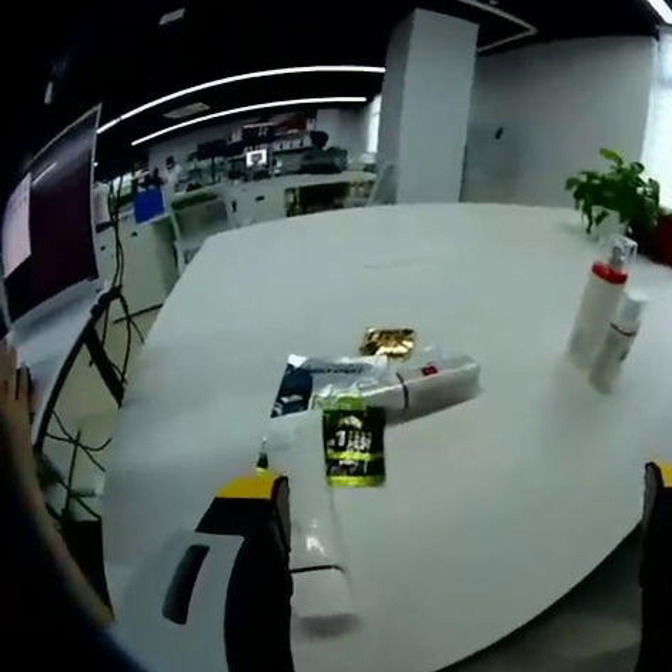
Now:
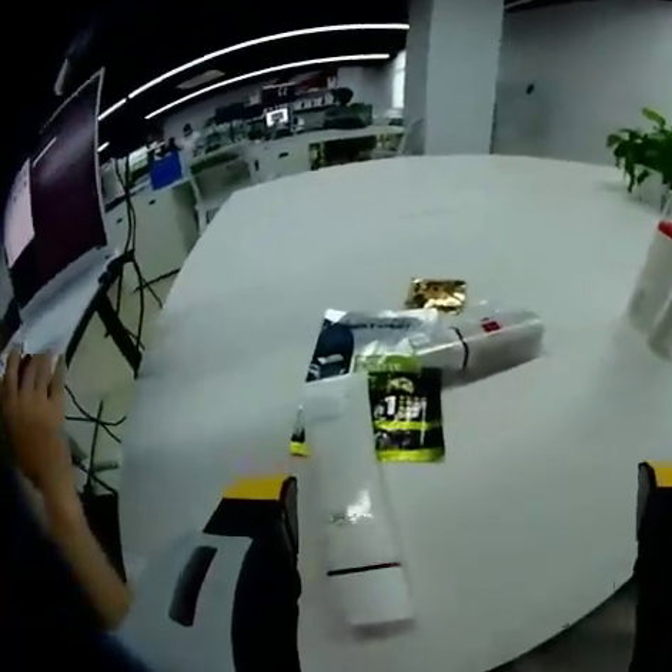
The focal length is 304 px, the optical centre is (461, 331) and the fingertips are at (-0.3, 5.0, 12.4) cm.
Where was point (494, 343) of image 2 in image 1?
[431, 385]
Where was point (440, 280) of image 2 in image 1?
[391, 329]
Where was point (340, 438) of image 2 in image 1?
[297, 465]
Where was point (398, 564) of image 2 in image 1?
[340, 568]
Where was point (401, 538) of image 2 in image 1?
[346, 548]
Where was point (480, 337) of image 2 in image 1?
[418, 380]
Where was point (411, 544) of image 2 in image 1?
[355, 554]
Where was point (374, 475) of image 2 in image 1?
[325, 496]
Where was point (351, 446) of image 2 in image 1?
[307, 472]
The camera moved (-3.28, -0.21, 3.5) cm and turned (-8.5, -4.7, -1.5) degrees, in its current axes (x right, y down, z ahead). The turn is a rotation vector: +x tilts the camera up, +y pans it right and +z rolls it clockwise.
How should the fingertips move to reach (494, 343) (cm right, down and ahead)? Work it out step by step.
Match in image 1: (431, 385)
Lens distortion: small
Without the rotation = (431, 385) rotated by (8.5, 4.7, 1.5) degrees = (456, 339)
Disparity in x = 456 - 494 = -38 px
Pixels from centre = 456 - 461 = -5 px
Depth = (focal length × move right - pixels from centre × move ahead) / disparity = (304 × (-3.28) - (-5) × 3.5) / (-38) = (-997.12 - (-17.5)) / (-38) = -979.62 / (-38) = 25.8 cm
Right of the camera = (x - centre x) × depth / focal length = (494 - 461) × 25.8 / 304 = 2.8 cm
Down from the camera = (y - centre y) × depth / focal length = (343 - 331) × 25.8 / 304 = 1.0 cm
From the fingertips = (right, down, depth) - fingertips = (2.8, 1.0, 25.8) - (-0.3, 5.0, 12.4) = (3.1, -4.0, 13.4) cm
Between the fingers? no
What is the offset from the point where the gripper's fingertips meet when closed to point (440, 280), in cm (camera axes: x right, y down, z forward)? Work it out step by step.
Match in image 1: (391, 329)
Lens distortion: small
Without the rotation = (391, 329) rotated by (8.5, 4.7, 1.5) degrees = (417, 282)
Disparity in x = 417 - 440 = -23 px
Pixels from centre = 417 - 461 = -44 px
Depth = (focal length × move right - pixels from centre × move ahead) / disparity = (304 × (-3.28) - (-44) × 3.5) / (-23) = (-997.12 - (-154)) / (-23) = -843.12 / (-23) = 36.7 cm
Right of the camera ≈ -2.7 cm
Down from the camera ≈ -6.2 cm
From the fingertips = (right, down, depth) - fingertips = (-2.7, -6.2, 36.7) - (-0.3, 5.0, 12.4) = (-2.4, -11.2, 24.3) cm
Between the fingers? no
